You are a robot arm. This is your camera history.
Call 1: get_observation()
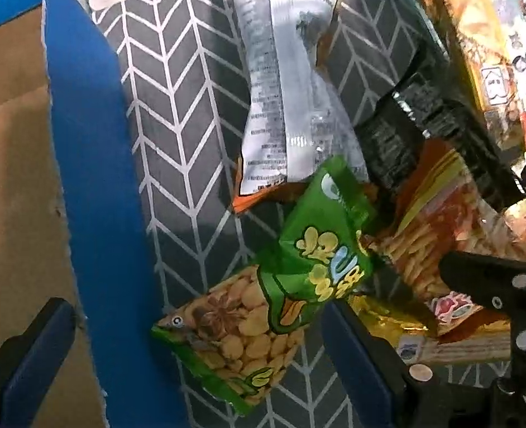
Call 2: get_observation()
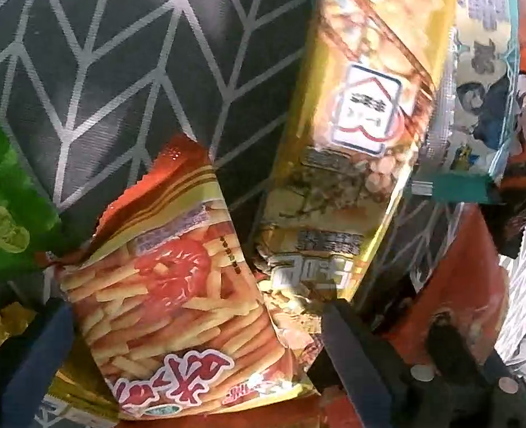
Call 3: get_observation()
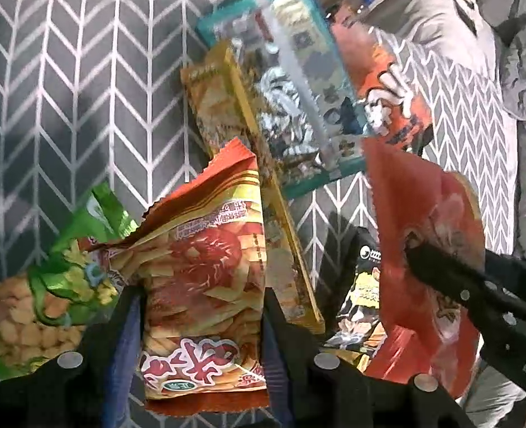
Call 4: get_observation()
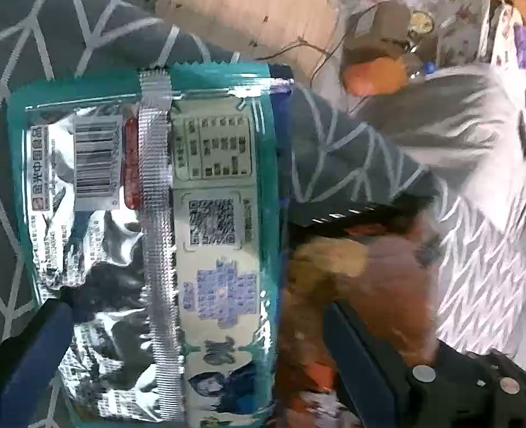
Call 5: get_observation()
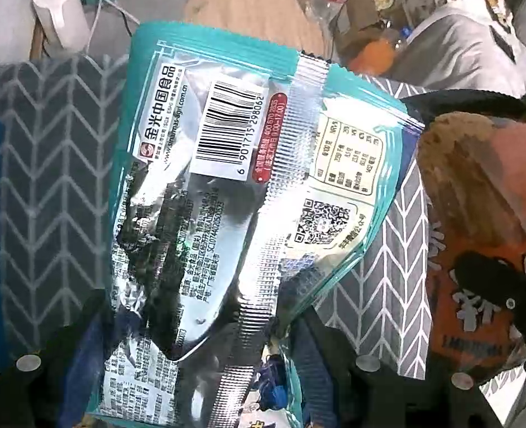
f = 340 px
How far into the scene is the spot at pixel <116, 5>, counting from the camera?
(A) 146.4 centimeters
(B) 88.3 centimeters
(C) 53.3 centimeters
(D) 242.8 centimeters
B
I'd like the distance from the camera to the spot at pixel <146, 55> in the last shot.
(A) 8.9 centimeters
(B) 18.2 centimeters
A
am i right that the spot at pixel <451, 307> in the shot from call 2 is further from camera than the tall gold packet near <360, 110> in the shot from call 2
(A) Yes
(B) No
A
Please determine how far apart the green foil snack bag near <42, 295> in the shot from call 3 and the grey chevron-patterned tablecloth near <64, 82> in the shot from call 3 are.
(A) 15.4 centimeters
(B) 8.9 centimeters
A
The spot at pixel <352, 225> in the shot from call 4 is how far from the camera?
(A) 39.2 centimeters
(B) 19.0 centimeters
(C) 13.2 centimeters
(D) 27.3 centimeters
C
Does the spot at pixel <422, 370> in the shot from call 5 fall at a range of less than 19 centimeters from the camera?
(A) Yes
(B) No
B
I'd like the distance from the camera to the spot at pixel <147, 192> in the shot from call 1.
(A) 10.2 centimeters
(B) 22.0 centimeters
B
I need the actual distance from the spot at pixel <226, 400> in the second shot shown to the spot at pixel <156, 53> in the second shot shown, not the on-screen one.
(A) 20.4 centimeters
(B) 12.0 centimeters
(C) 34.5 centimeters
B
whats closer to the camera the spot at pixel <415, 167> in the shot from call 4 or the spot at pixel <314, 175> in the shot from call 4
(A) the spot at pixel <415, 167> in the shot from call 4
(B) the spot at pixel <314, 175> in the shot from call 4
B
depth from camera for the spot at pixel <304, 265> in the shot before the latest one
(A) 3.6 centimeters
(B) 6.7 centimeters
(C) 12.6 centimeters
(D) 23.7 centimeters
C
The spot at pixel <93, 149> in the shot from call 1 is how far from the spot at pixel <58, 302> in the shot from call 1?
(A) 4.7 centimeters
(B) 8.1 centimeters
B
